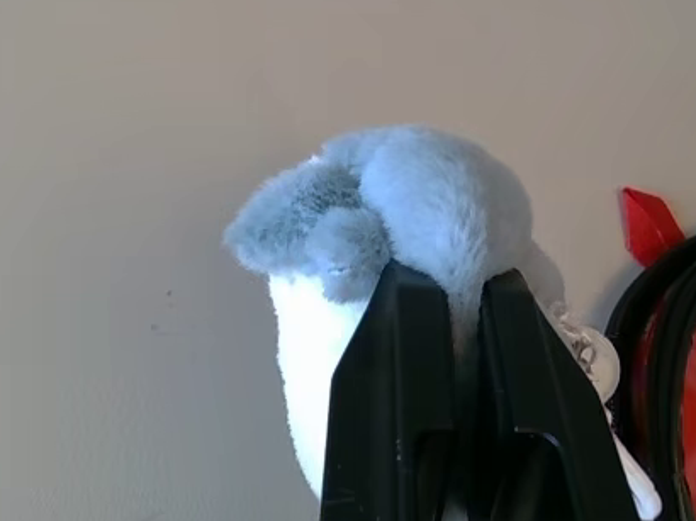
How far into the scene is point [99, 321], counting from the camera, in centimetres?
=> 20.6 cm
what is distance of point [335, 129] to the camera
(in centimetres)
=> 23.5 cm
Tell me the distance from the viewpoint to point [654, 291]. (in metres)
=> 0.241 m
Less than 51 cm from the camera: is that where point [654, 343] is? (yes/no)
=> Yes
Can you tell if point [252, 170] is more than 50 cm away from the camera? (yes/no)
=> No
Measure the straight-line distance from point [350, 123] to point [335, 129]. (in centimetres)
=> 0.6 cm
